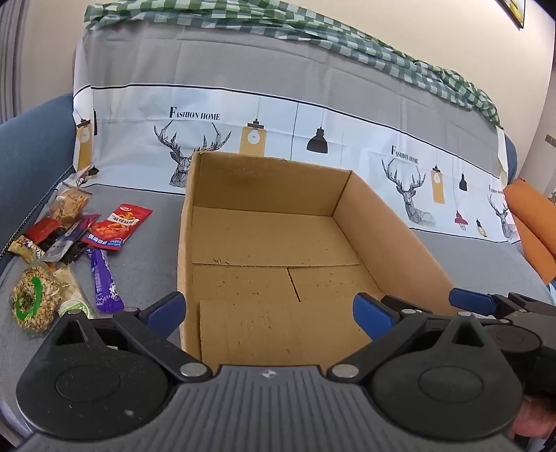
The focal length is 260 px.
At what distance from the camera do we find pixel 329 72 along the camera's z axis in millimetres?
575

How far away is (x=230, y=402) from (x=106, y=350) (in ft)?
0.14

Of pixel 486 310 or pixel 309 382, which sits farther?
pixel 486 310

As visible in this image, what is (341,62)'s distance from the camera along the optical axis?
572 millimetres

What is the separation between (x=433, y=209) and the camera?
2.279ft

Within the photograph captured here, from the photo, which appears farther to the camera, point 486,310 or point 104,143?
point 104,143

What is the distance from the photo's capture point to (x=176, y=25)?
44.4cm

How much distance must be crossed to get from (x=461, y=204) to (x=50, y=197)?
45.58 inches

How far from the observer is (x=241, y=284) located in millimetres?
317

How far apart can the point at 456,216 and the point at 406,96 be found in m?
0.43

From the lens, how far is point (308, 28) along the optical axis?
51.0 cm

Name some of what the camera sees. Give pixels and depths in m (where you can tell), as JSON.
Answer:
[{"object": "green ring", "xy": [33, 300]}, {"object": "blue armrest", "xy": [31, 156]}, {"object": "red pouch", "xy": [120, 224], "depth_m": 0.365}, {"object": "open cardboard box", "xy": [187, 243]}, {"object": "purple stick pack", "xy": [104, 282], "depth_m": 0.270}, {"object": "orange cushion", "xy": [531, 222]}]

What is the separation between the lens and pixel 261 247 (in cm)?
37.8

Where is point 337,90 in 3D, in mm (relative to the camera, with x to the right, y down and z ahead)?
(176, -369, 597)

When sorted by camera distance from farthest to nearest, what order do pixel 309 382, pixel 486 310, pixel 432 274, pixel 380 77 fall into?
pixel 380 77 → pixel 432 274 → pixel 486 310 → pixel 309 382

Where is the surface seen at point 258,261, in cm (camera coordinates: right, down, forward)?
(-1.7, 4.2, 35.4)

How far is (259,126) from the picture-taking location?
591mm

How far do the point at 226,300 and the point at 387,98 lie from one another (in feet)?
2.29
